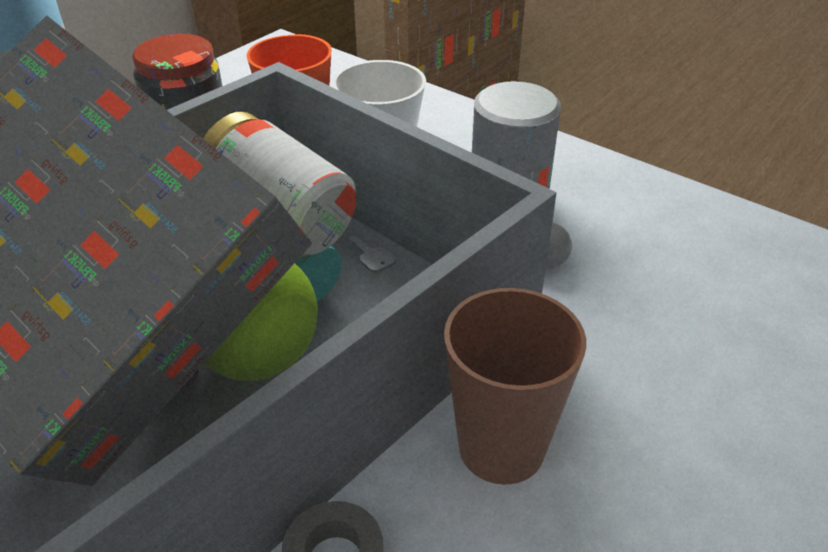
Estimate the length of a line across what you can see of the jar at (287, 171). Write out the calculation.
Physical span ≈ 12.0 cm
Edges: (238, 112), (340, 234)
Span in the image = √((340 − 238)² + (234 − 112)²) = 159 px
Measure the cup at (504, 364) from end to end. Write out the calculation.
Physical span ≈ 12.2 cm
Edges: (465, 465), (534, 292)
Span in the image = √((534 − 465)² + (465 − 292)²) = 186 px
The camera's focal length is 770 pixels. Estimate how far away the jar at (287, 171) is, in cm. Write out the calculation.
Depth = focal length × physical span ÷ span in the image = 770 × 12.0 ÷ 159 = 58.1 cm
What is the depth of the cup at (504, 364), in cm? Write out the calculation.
Depth = focal length × physical span ÷ span in the image = 770 × 12.2 ÷ 186 = 50.5 cm
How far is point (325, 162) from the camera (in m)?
0.55
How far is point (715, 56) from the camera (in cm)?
298.9
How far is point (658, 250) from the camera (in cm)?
67.3
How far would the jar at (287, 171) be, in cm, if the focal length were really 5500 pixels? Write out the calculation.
Depth = focal length × physical span ÷ span in the image = 5500 × 12.0 ÷ 159 = 415.1 cm
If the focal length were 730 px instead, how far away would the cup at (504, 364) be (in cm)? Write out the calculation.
Depth = focal length × physical span ÷ span in the image = 730 × 12.2 ÷ 186 = 47.9 cm
